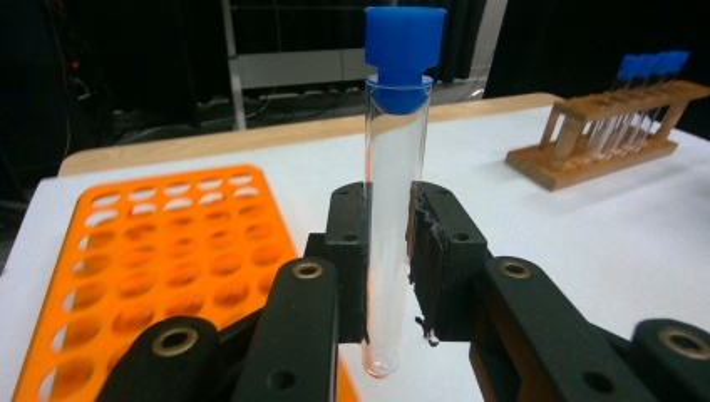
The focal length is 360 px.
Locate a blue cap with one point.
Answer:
[404,41]

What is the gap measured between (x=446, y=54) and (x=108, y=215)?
2633 mm

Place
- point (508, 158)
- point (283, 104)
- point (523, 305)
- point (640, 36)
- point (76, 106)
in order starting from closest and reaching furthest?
point (523, 305), point (508, 158), point (640, 36), point (76, 106), point (283, 104)

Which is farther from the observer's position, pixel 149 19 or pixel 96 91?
pixel 96 91

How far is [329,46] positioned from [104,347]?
2110 mm

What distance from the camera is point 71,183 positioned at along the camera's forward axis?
340mm

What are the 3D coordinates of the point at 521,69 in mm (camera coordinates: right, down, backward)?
(653, -521, -1421)

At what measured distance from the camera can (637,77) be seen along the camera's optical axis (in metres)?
0.38

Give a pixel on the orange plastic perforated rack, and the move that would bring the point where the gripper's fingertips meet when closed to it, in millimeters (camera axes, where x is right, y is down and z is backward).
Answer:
[169, 258], offset (-115, 25, -92)

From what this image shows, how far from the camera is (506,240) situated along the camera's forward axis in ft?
1.02

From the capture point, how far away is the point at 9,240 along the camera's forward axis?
1104 mm

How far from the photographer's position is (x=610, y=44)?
3.572ft

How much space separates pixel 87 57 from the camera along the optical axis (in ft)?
5.35

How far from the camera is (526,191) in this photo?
0.38 metres

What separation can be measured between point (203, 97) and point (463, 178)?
2.01 m

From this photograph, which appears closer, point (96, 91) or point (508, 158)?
point (508, 158)

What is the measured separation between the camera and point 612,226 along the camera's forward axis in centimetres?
33.5

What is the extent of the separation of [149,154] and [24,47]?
1009 mm

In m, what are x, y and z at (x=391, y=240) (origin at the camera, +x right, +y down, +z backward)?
(0.009, 0.009, -0.087)
